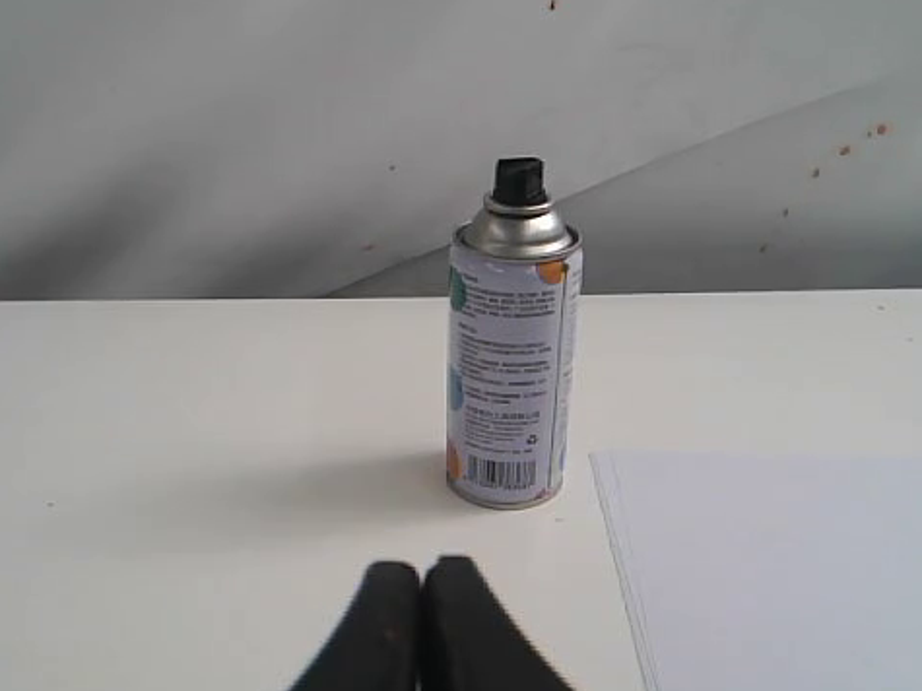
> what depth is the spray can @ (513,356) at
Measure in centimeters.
around 43.7 cm
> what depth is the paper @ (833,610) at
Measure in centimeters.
around 40.1 cm
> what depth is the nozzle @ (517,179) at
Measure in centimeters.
around 41.7 cm
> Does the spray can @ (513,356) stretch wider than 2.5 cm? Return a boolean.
true
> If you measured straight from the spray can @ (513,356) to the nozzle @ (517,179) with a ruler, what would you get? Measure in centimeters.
around 7.8 cm
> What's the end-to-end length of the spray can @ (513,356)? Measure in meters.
around 0.166 m
